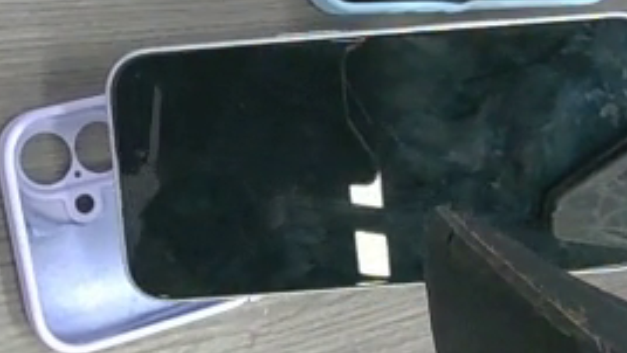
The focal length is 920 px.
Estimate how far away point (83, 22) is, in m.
0.292
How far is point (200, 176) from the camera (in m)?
0.240
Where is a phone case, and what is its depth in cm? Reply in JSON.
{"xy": [80, 302], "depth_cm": 28.5}
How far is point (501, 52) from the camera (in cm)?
23.7
